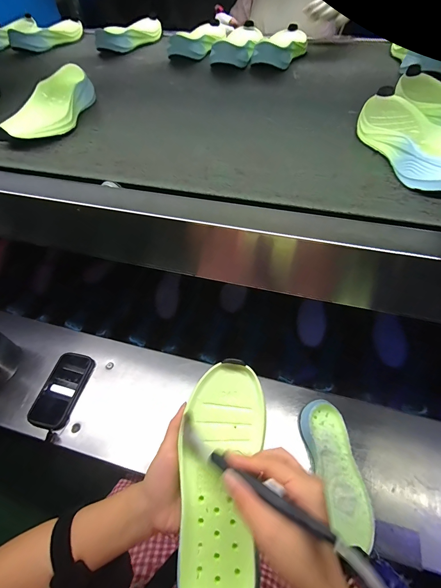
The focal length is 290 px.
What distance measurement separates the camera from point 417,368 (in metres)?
0.666

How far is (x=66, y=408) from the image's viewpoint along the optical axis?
60.4cm

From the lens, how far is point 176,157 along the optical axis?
1.339 ft

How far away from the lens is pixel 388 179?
361 millimetres

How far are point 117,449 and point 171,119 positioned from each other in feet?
2.040

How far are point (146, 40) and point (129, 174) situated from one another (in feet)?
2.122

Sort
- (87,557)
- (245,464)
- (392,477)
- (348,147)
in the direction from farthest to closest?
(392,477), (348,147), (87,557), (245,464)

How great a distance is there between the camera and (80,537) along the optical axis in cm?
30.3

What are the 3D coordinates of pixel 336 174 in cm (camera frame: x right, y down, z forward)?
(14.9, -15.3, 37.0)

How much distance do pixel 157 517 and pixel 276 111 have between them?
60.5 centimetres

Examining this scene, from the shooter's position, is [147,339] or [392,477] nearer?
[392,477]

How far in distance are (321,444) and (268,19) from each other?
136.9 centimetres

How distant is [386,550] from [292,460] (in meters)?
0.365

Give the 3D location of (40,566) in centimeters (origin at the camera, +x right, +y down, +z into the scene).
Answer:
(-19.1, 29.0, 30.8)

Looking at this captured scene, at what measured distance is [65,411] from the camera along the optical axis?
0.601 m

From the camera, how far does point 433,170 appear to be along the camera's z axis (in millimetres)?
322

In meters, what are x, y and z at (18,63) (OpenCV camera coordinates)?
(-0.516, -0.588, 0.738)

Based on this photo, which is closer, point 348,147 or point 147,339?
point 348,147

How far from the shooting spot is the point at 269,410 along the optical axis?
59.4 centimetres

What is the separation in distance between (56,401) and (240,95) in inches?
28.04

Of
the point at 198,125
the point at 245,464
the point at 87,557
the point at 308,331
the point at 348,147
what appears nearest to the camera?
the point at 245,464

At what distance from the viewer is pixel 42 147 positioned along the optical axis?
43.3 cm
